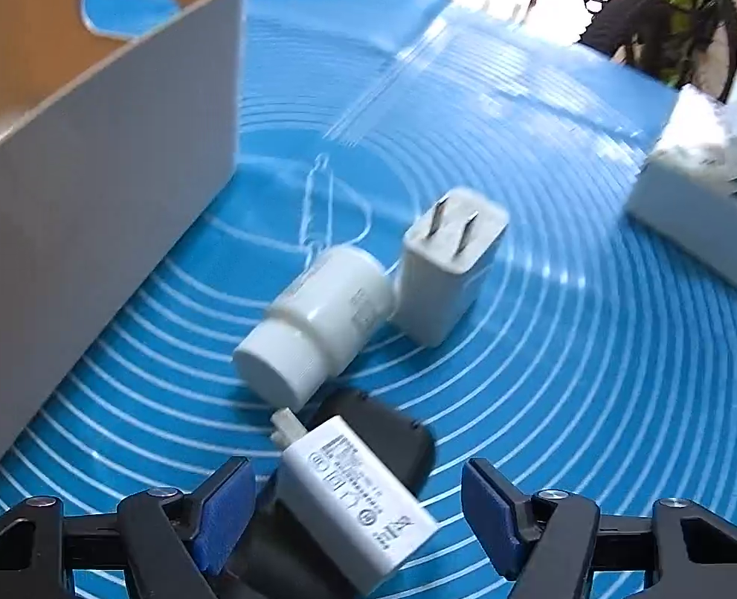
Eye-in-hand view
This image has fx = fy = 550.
<question>What's the camera depth reading for the spot at pixel (x=393, y=570) in centimeters?</question>
<answer>Approx. 13.6 cm.</answer>
<question>distance the spot at pixel (x=313, y=56) and the spot at pixel (x=733, y=454)
I need it in centimeters.</question>
<answer>Approx. 37.1 cm.</answer>
<question>Estimate how far from the lens the spot at pixel (x=112, y=129) is. I need it in centimeters.</question>
<answer>Approx. 16.1 cm.</answer>
<question>What distance is the spot at pixel (x=313, y=56) from the camera at in centimeters?</question>
<answer>Approx. 38.4 cm.</answer>
<question>Quick one: depth of the spot at pixel (x=539, y=125) in centimeters?</question>
<answer>Approx. 36.0 cm.</answer>
<question>Distance, the spot at pixel (x=393, y=570) to the spot at pixel (x=539, y=125) in centimeters?</question>
<answer>Approx. 31.6 cm.</answer>
